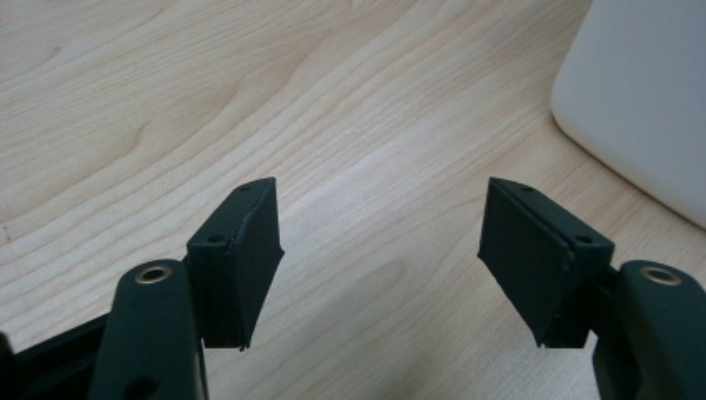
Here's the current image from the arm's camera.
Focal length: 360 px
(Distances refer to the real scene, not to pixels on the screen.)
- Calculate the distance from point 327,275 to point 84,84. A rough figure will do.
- 173 millimetres
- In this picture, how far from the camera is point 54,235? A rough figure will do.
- 141 millimetres
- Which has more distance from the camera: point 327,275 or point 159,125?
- Point 159,125
